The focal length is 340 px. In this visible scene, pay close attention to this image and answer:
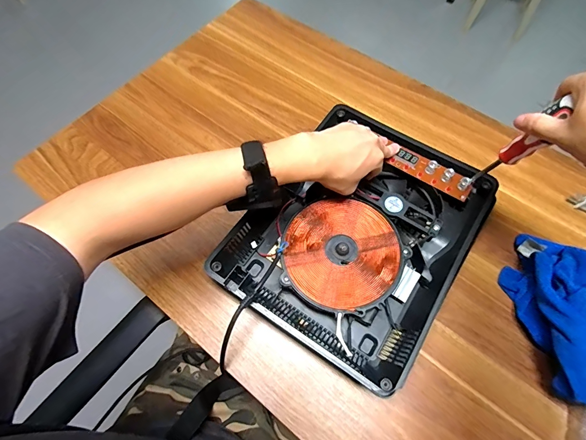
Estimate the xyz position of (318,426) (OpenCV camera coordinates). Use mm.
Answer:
(30, 247, 406)

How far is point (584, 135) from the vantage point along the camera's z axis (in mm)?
273

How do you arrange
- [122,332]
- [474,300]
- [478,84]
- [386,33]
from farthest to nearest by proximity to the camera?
[386,33]
[478,84]
[122,332]
[474,300]

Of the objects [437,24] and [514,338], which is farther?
[437,24]

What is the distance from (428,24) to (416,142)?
73.07 inches

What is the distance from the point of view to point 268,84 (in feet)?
2.132

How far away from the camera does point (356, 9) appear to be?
6.974 feet

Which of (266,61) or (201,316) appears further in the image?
(266,61)

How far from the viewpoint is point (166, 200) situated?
0.328 m

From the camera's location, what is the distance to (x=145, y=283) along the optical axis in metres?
0.490

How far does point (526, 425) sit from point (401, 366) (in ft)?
0.575

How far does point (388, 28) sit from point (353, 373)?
7.271ft

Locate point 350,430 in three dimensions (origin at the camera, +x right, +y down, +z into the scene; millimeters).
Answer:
(69, 250, 403)

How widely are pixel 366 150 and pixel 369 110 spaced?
0.257m

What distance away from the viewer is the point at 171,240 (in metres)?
0.522

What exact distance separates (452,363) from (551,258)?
0.197 m

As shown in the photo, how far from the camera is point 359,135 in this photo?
0.414m

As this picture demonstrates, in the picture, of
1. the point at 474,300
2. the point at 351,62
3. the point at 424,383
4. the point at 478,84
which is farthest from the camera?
the point at 478,84

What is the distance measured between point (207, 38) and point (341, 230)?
53.2 centimetres

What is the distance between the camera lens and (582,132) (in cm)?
27.5

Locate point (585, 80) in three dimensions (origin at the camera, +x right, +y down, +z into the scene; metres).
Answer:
(0.249, -0.118, 0.288)

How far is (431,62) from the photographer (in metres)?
1.966
